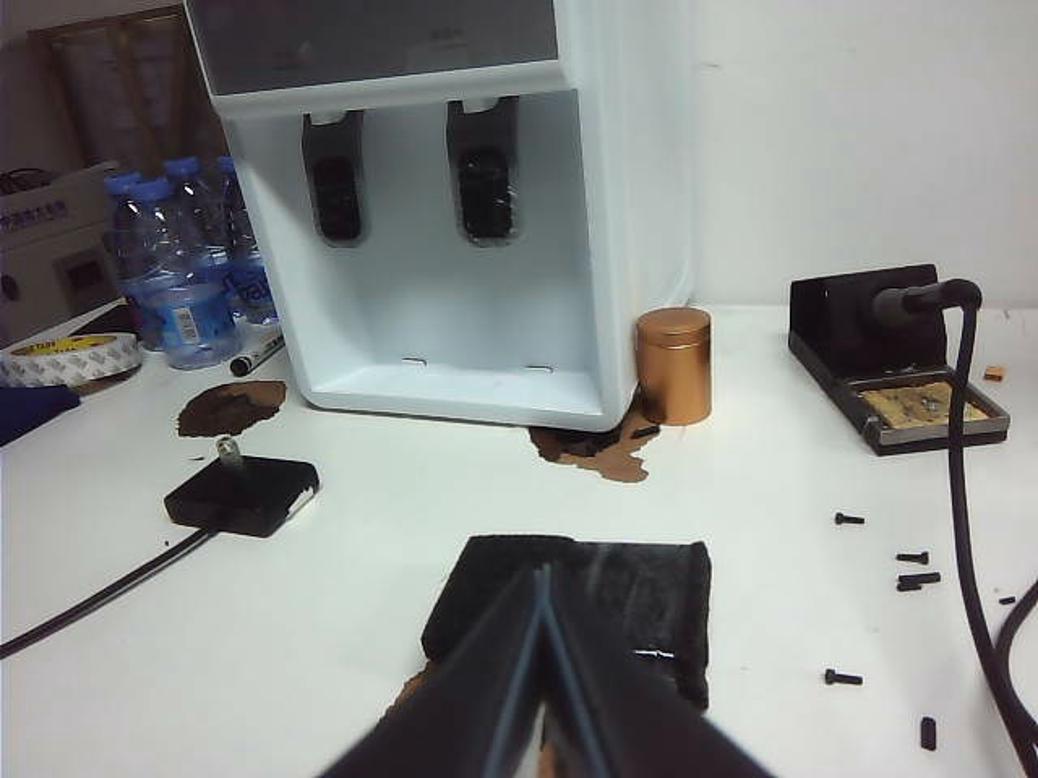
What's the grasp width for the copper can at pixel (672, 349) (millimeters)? 44 mm.
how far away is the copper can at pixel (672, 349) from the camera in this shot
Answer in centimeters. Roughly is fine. 45 cm.
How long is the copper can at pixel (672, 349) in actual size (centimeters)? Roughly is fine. 7 cm.
